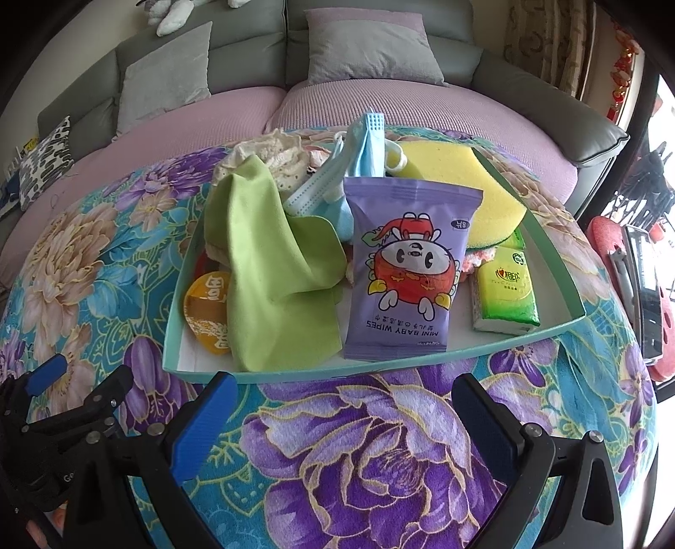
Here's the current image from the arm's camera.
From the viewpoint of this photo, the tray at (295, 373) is 12.3 cm away.
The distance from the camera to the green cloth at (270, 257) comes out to 14.1 cm.
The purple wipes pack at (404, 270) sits 11.8 cm from the camera.
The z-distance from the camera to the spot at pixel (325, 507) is 10.9 cm.
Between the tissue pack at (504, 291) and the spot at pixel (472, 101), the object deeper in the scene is the spot at pixel (472, 101).
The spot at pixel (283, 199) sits 14.2 cm from the camera.
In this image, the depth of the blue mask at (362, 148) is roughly 12.7 cm.
